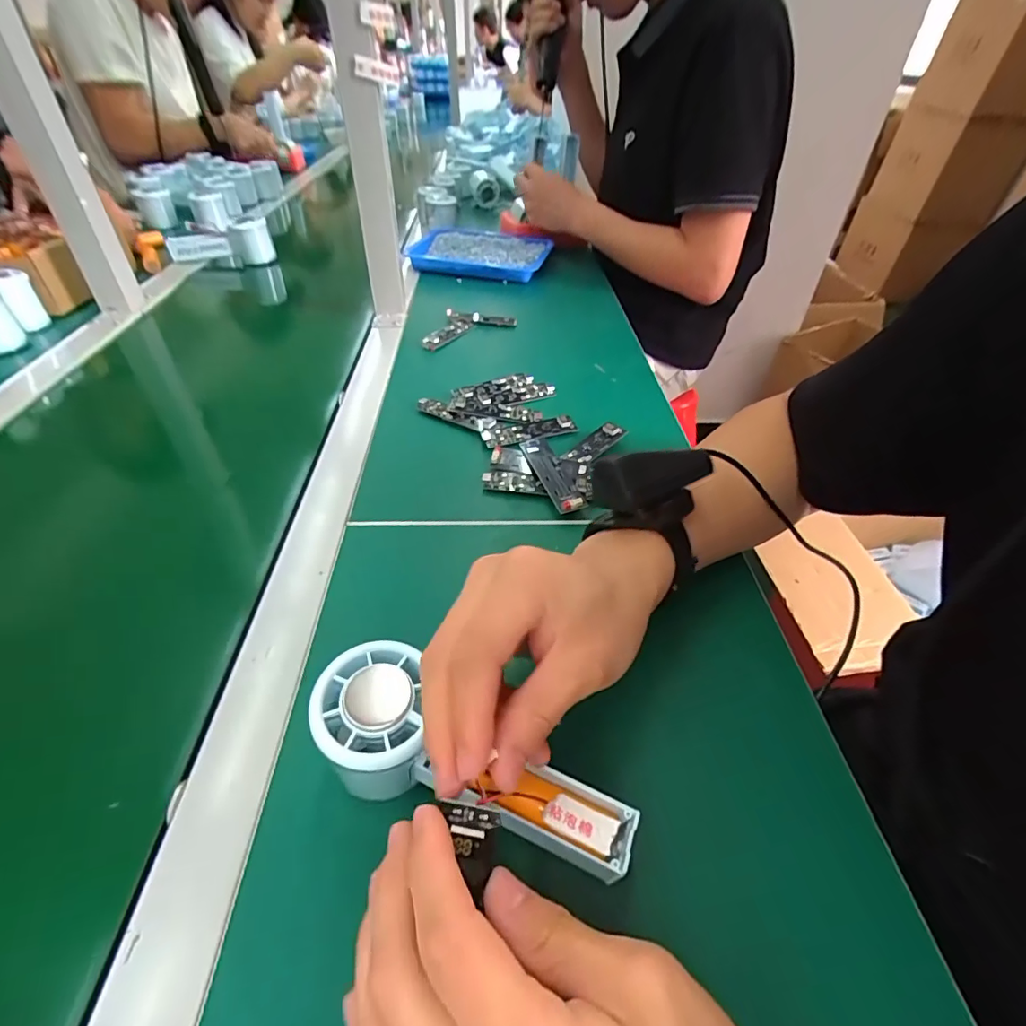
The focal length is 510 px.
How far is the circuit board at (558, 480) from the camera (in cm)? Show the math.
Endpoints: (530, 440), (576, 511)
Physical span ≈ 7.2 cm
Span in pixels = √((576 − 530)² + (511 − 440)²) = 85 px
Depth = focal length × physical span ÷ span in pixels = 510 × 7.2 ÷ 85 = 43.2 cm
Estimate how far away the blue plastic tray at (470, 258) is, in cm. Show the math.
Endpoints: (408, 247), (545, 261)
Physical span ≈ 23.3 cm
Span in pixels = √((545 − 408)² + (261 − 247)²) = 138 px
Depth = focal length × physical span ÷ span in pixels = 510 × 23.3 ÷ 138 = 86.1 cm
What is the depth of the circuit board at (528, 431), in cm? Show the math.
Endpoints: (481, 437), (576, 425)
Physical span ≈ 9.0 cm
Span in pixels = √((576 − 481)² + (437 − 425)²) = 96 px
Depth = focal length × physical span ÷ span in pixels = 510 × 9.0 ÷ 96 = 47.8 cm
